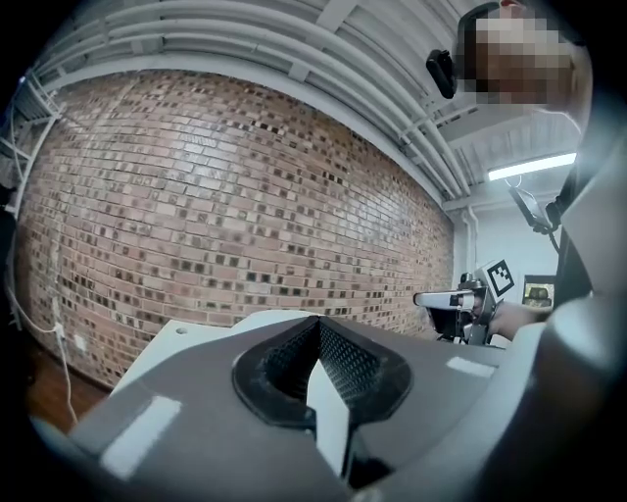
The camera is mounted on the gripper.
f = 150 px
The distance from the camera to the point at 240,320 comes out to 67.9cm.
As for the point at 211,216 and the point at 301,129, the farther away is the point at 301,129.
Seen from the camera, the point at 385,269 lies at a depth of 120.3cm.
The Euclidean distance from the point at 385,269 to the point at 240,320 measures 114.4cm.
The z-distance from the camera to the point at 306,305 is 85.6cm.
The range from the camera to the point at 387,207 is 125.9cm.
